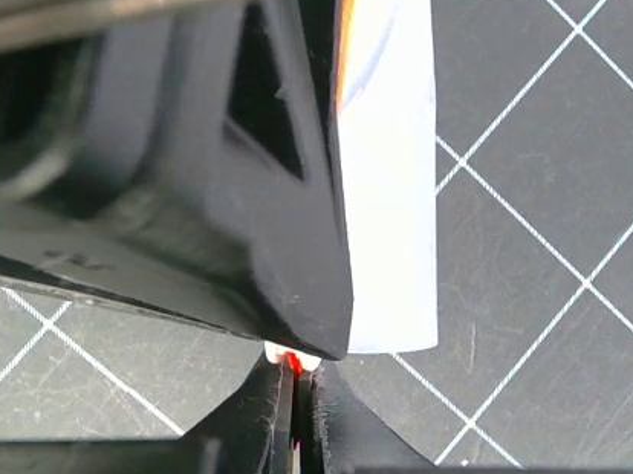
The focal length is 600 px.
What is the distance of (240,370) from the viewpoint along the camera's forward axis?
32.1 centimetres

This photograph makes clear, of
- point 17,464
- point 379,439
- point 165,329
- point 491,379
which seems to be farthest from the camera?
point 491,379

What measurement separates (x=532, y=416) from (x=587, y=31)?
0.751 feet

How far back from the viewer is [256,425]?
8.9 cm

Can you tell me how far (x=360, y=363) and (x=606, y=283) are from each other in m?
0.156

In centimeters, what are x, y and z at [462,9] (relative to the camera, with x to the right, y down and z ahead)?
(8.3, -12.8, 35.0)

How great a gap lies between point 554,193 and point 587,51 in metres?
0.087

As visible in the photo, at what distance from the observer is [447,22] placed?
349 millimetres

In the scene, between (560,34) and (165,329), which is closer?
(165,329)

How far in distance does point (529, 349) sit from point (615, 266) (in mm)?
73

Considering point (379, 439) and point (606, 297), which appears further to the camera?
point (606, 297)

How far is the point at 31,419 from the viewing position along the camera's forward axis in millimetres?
303

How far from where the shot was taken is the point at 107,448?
3.4 centimetres

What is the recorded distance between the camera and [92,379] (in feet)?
1.015

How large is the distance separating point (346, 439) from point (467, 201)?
277 millimetres

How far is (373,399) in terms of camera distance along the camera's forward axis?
33.1 cm

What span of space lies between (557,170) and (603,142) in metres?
0.034

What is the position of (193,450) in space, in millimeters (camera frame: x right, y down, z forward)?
(-7, 13, 35)

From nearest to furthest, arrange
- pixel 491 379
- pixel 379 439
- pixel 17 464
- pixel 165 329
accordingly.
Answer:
pixel 17 464
pixel 379 439
pixel 165 329
pixel 491 379

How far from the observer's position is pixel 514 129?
352mm

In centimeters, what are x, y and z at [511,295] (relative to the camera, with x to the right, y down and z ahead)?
(11.3, 3.4, 34.7)

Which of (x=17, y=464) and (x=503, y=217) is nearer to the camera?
(x=17, y=464)

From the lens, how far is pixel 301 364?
122 millimetres
